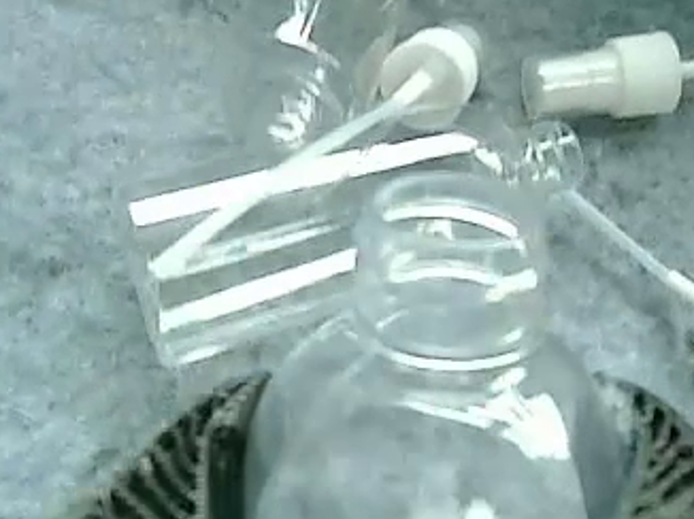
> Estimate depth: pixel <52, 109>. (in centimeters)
27.1 cm
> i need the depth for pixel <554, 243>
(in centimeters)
25.7 cm
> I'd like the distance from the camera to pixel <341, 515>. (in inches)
4.0 in
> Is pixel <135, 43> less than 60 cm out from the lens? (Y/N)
Y
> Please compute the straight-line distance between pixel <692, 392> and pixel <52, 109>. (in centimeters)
18.7 cm
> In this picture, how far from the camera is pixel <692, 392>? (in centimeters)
23.6 cm
